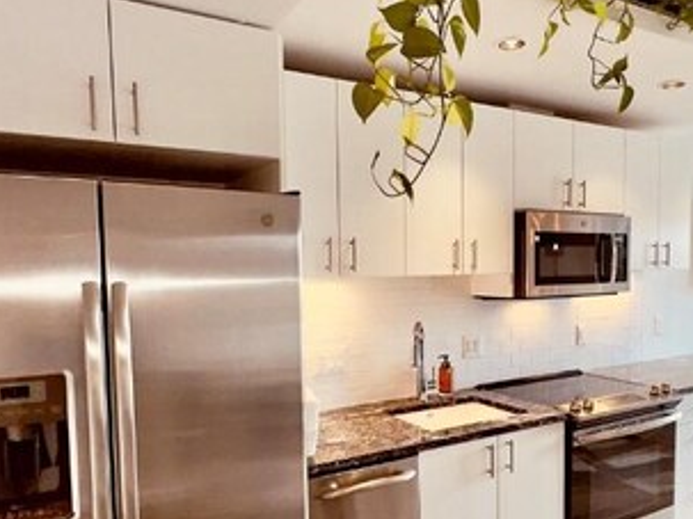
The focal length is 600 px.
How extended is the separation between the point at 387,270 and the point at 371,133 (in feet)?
1.85

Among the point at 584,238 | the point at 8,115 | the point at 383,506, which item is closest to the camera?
the point at 8,115

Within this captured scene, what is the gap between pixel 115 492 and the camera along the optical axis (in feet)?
4.94

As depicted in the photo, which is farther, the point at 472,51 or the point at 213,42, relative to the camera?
the point at 472,51

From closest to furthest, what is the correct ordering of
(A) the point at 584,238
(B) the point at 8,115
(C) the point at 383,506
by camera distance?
1. (B) the point at 8,115
2. (C) the point at 383,506
3. (A) the point at 584,238

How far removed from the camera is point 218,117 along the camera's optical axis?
1.88 metres

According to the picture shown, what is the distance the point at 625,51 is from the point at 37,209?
213cm

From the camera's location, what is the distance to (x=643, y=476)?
9.18 ft

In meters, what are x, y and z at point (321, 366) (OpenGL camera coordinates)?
(-0.10, -0.50, -2.73)

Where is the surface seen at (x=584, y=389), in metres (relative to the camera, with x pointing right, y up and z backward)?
(1.28, -0.70, -3.05)

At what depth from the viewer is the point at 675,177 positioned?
3491 millimetres

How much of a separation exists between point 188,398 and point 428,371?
1631mm

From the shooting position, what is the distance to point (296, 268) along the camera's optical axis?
1792mm

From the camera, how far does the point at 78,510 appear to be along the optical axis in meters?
1.46

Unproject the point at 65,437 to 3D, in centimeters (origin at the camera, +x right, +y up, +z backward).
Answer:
(-68, -44, -148)

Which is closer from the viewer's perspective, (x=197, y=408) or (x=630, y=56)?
(x=197, y=408)

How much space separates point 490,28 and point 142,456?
5.93 feet

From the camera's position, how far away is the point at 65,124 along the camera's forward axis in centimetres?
169

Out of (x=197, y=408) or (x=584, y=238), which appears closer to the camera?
(x=197, y=408)

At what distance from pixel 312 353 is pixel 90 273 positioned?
1.35 metres

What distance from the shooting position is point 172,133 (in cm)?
182

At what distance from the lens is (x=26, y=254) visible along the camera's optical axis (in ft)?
4.79

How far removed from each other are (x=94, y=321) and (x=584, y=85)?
7.89ft
